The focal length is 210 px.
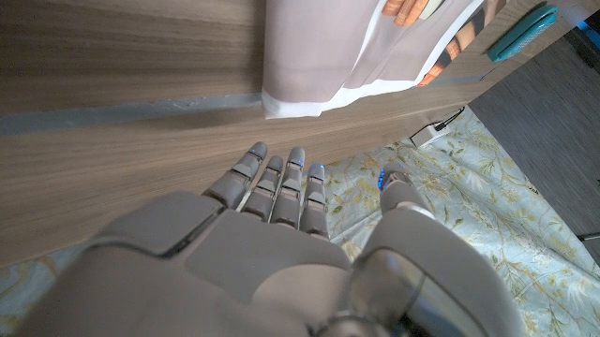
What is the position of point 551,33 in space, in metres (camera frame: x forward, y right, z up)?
(0.493, 0.585, 0.312)

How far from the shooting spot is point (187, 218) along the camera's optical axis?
0.067 m

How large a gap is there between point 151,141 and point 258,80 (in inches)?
4.62

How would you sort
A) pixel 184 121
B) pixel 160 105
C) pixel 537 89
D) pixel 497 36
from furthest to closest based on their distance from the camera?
pixel 537 89
pixel 497 36
pixel 184 121
pixel 160 105

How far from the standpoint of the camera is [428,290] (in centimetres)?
4.9

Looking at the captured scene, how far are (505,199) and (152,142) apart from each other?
1076mm

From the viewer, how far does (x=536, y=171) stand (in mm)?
1442

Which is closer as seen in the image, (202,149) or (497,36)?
(202,149)

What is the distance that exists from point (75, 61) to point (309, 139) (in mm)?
285

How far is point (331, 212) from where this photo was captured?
19.40 inches

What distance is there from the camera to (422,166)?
2.294 feet

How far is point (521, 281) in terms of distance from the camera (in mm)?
603

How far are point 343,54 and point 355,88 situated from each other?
0.181 feet

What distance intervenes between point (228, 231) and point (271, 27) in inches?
5.45

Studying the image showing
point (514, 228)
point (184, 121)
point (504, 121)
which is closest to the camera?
point (184, 121)

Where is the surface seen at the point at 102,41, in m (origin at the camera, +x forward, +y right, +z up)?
(0.120, -0.115, 0.071)

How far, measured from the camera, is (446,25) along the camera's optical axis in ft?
0.753

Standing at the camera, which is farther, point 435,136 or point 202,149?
point 435,136

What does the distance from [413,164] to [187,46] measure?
705 millimetres

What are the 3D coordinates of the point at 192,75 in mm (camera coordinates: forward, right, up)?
(163, -87, 73)

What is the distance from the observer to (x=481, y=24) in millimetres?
261

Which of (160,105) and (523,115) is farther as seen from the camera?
(523,115)

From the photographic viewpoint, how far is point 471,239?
57.8cm
